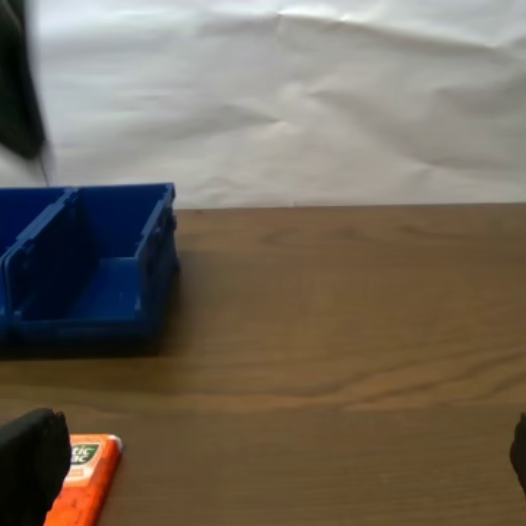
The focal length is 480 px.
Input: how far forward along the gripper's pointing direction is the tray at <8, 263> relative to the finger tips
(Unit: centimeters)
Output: 22.0 cm
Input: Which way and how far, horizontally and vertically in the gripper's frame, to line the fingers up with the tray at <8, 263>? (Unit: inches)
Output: 8.2 in left, 3.3 in down
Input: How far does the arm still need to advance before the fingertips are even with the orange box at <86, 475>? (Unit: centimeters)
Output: 10.0 cm
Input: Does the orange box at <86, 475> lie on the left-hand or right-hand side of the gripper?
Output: left
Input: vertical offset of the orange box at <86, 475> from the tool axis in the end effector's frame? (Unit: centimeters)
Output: 15.0 cm down
